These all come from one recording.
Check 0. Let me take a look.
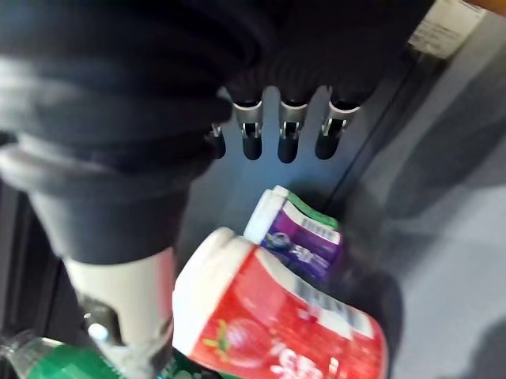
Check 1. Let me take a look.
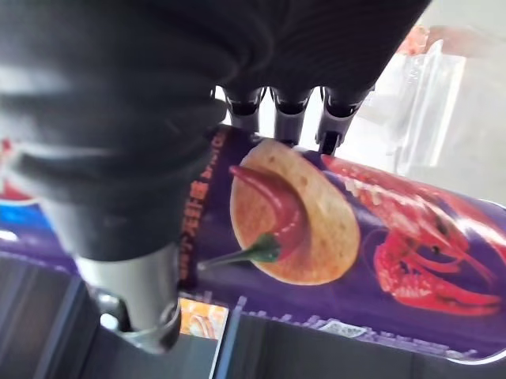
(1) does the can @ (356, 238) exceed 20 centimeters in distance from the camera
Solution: Nope.
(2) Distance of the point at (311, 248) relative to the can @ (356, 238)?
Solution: 1.8 centimeters.
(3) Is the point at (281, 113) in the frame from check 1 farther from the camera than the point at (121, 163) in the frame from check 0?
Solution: Yep.
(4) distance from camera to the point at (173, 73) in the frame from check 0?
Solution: 4.7 centimeters.
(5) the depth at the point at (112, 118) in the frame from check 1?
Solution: 4.3 centimeters.
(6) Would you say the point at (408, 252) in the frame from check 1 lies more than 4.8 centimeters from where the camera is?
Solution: Yep.
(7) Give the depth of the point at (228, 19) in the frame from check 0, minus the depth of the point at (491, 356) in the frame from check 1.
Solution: -4.6 centimeters.
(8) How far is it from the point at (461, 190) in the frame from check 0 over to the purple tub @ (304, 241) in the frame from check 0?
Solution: 14.2 centimeters.
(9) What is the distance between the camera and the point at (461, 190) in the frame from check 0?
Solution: 13.7 centimeters.
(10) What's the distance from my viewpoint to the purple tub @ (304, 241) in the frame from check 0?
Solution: 25.5 centimeters.
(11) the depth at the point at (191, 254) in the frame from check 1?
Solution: 8.2 centimeters.
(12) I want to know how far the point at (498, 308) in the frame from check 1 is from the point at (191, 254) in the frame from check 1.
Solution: 12.0 centimeters.
